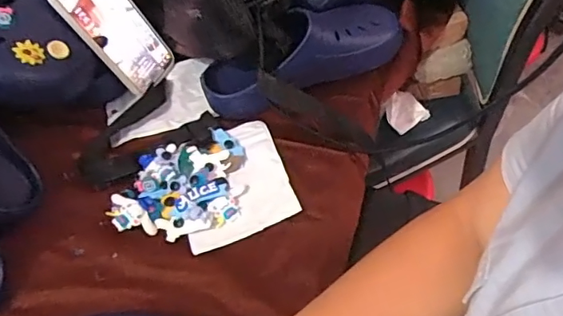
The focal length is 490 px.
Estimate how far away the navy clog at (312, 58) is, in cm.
62.2
